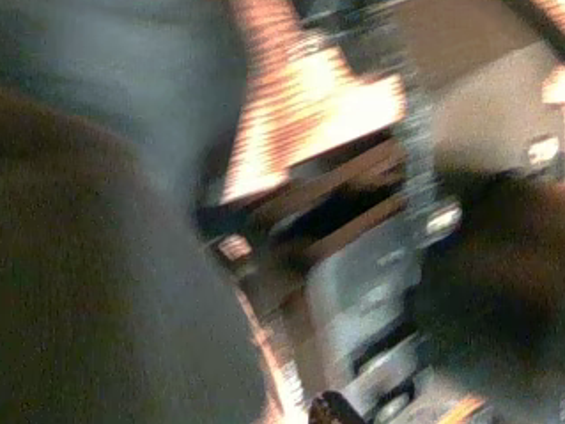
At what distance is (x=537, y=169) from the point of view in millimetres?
156

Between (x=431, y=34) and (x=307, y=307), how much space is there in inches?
2.46

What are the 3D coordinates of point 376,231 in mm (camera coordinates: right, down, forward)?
(20, 4, 125)

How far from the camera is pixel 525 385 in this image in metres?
0.12

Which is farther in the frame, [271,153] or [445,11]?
[271,153]

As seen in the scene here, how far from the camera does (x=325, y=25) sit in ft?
0.43

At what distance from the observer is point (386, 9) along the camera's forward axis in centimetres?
11.9

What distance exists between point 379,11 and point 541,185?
5.4 centimetres

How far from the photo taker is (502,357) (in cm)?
11.9

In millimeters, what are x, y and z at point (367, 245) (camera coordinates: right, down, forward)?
(18, 7, 124)

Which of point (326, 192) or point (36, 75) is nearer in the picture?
point (326, 192)

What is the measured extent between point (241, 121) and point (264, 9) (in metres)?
0.04

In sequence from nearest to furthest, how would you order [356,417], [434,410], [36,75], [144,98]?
[356,417] → [434,410] → [36,75] → [144,98]

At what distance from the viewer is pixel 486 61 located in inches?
5.07

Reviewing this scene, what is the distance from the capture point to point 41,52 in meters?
0.17

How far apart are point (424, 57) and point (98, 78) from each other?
10.9cm

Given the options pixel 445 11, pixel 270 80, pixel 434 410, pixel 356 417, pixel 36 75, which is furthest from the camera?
pixel 270 80

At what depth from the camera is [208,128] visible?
0.22m

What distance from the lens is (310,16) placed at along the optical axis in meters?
0.13

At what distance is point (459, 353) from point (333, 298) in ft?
0.10

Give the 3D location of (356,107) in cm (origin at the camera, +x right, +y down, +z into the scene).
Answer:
(3.2, -4.5, 25.3)

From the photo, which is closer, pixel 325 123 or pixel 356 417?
pixel 356 417

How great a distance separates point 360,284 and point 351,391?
25 millimetres
